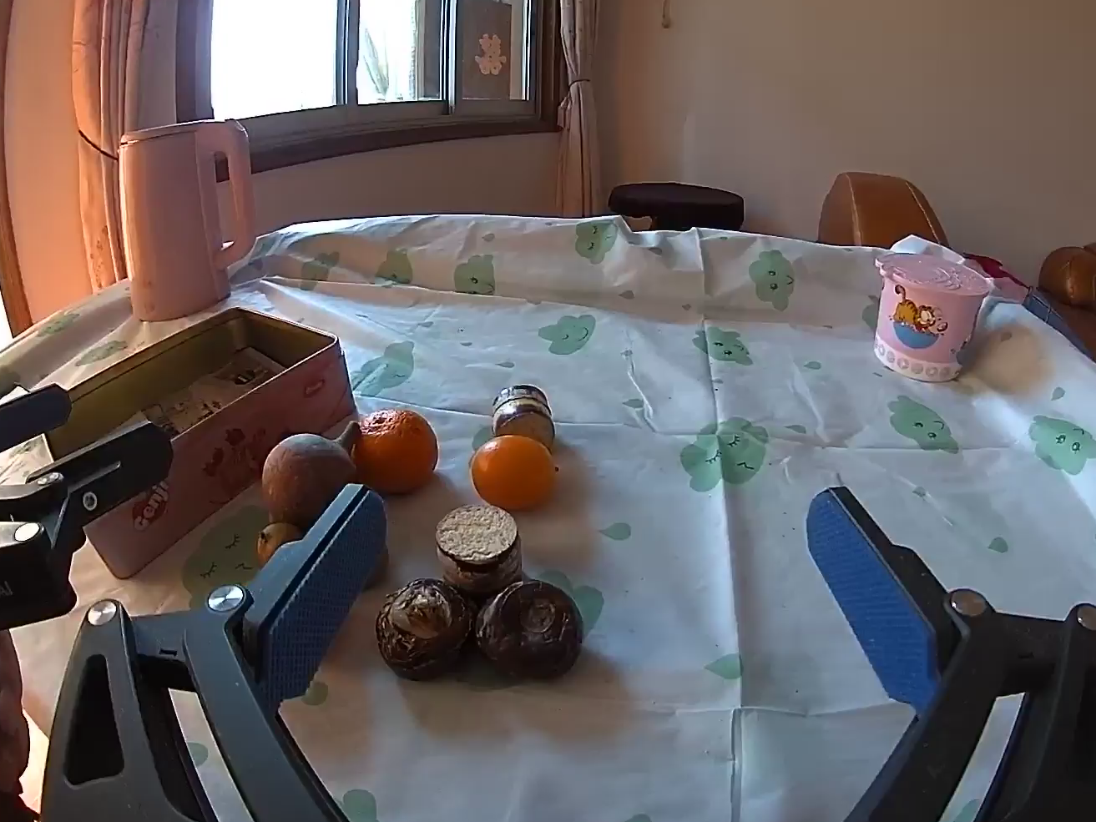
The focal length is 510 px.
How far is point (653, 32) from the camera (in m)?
2.284
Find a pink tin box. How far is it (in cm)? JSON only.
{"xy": [294, 385], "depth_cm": 25.3}
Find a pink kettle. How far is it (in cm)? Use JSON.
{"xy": [178, 258], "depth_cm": 41.8}
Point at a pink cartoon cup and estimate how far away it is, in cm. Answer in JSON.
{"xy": [929, 299], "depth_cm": 33.0}
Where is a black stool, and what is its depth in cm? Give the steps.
Location: (674, 204)
Opposite edges: (608, 206), (743, 206)
Span in the image = 743 - 608 = 135 px
Real span ≈ 58.0 cm
Depth = focal length · real span / span in the image = 510 · 58.0 / 135 = 219.1 cm
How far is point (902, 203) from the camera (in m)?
1.220
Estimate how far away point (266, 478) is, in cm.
18.5
